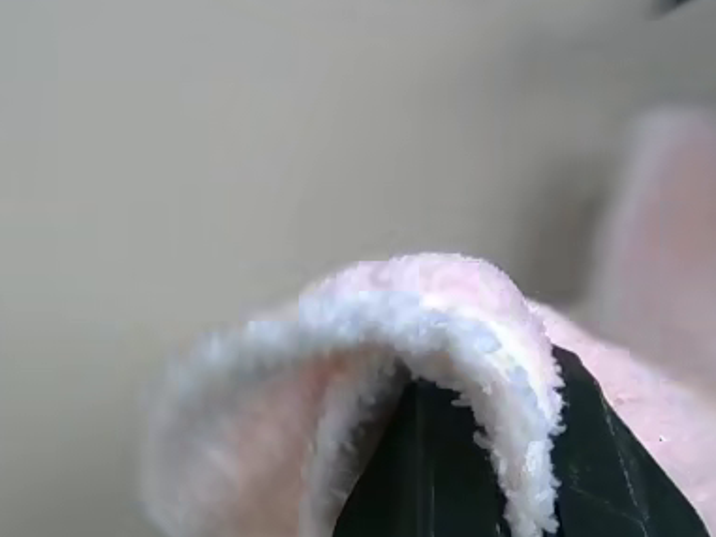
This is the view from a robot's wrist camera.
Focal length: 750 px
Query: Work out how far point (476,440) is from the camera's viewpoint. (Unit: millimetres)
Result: 64
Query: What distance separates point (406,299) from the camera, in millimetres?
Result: 70
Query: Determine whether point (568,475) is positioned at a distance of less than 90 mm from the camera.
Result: yes
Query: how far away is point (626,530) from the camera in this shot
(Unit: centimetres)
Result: 5.9
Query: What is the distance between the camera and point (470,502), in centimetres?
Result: 6.0
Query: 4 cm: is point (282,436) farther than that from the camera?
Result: yes
